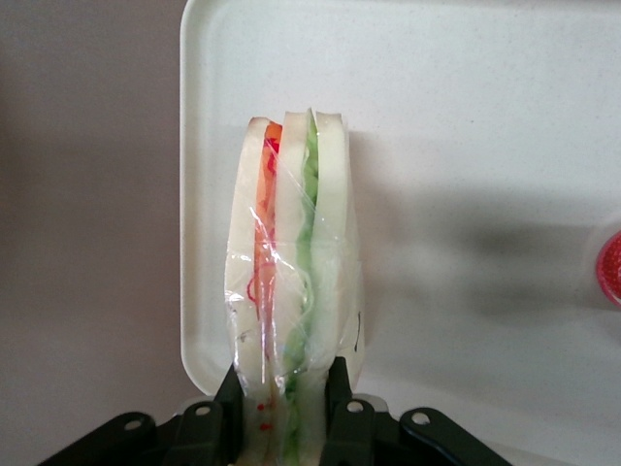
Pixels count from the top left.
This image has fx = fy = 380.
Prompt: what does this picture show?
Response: a black two-fingered gripper holding a sandwich in clear wrapping above an off-white tray, with a bit of something round and red at the right edge.

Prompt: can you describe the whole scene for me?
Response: a black gripper is holding a wrapped sandwich, with white bread and red-orange and green fillings, over a whitish tray. the tray sits on a plain grayish-brown surface. at the right edge there's part of a round, bright red object that's cut off by the frame.

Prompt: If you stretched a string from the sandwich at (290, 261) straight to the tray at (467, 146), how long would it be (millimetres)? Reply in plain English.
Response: The segment joining the sandwich at (290, 261) and the tray at (467, 146) has a length of 112 millimetres.

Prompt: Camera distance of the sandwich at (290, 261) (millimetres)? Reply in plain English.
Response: The sandwich at (290, 261) sits 143 millimetres from the camera.

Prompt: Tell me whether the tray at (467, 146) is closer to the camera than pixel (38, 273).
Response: yes

